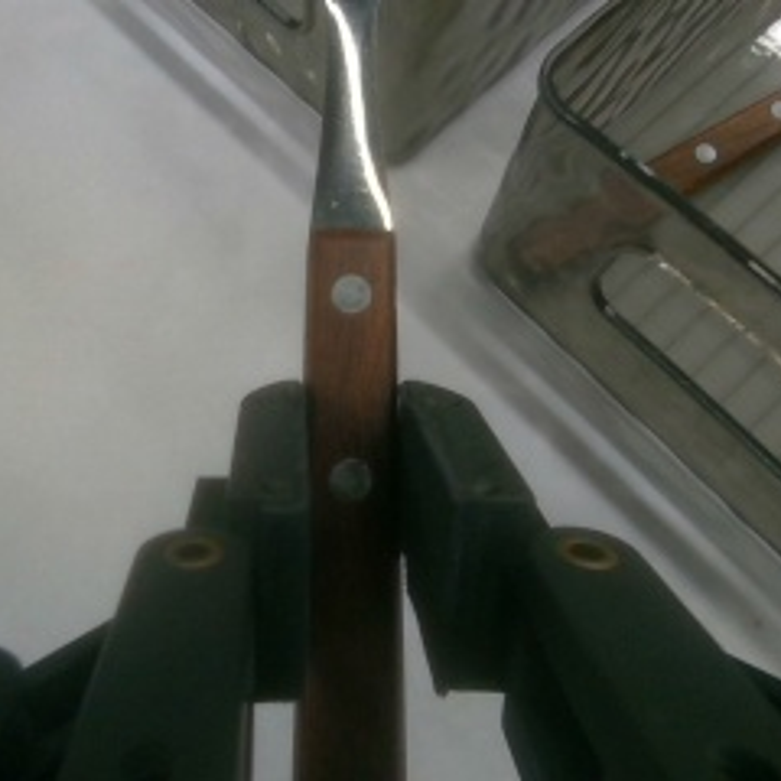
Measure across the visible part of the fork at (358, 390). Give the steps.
Physical span ≈ 1.1 cm
Endpoints: (307, 390), (395, 390)
Apparent span = 395 − 307 = 88 px
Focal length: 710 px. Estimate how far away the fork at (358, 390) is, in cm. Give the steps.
Depth = focal length × physical span / apparent span = 710 × 1.1 / 88 = 8.9 cm
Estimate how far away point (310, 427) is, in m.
0.089
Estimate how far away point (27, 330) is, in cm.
20.9
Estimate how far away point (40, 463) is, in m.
0.199
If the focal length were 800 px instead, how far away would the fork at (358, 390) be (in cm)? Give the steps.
Depth = focal length × physical span / apparent span = 800 × 1.1 / 88 = 10.0 cm
